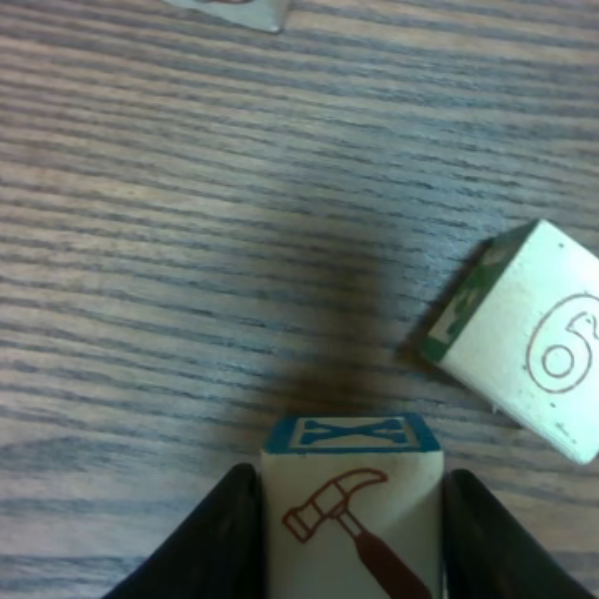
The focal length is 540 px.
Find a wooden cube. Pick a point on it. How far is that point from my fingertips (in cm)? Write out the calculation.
Where the fingertips would meet: at (365, 495), depth ~ 9.5 cm
Wooden cube: at (355, 468), depth ~ 8.2 cm
Ahead = object depth - fingertip depth = 8.2 - 9.5 = -1.3 cm
Right of the fingertips ~ -0.1 cm
Down from the fingertips ~ -0.9 cm
Straight-line distance = sqrt(ahead**2 + right**2 + down**2) = sqrt((-1.3)**2 + (-0.1)**2 + (-0.9)**2) = 1.6 cm
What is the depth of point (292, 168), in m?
0.115
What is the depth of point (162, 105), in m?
0.114
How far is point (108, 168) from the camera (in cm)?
11.4
